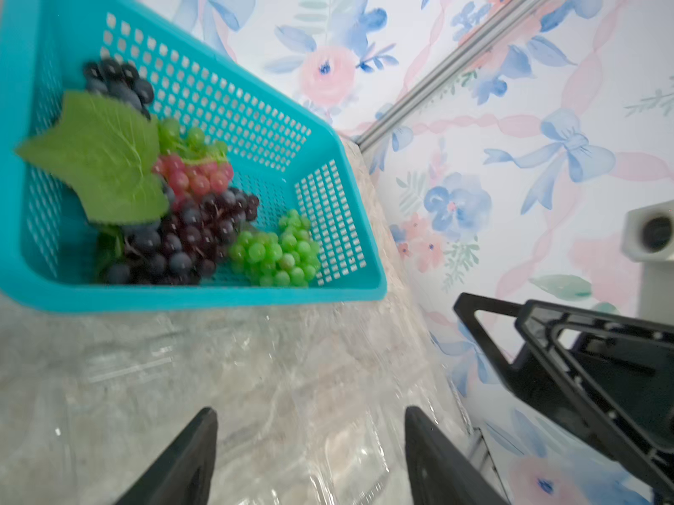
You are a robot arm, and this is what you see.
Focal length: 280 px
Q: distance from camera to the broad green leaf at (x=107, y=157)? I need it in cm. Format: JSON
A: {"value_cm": 16.3}
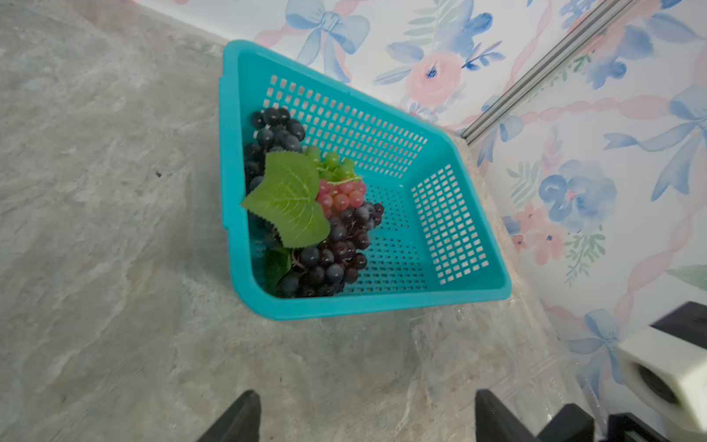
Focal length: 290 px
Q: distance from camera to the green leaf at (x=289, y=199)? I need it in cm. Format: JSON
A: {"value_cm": 23.8}
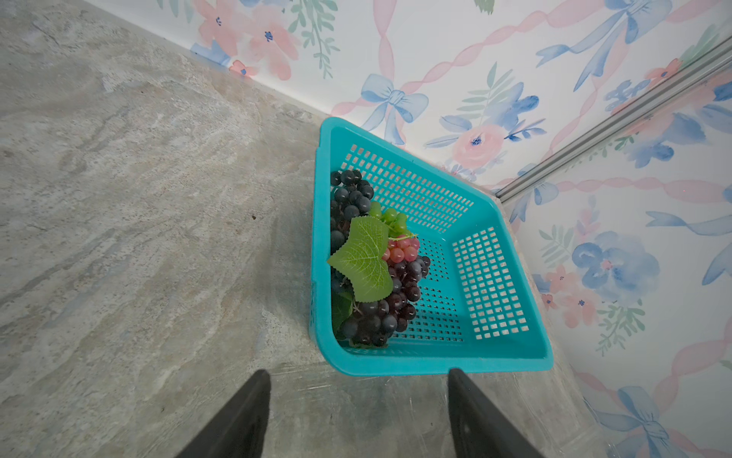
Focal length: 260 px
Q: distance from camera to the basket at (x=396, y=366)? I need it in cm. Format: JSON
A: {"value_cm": 20.3}
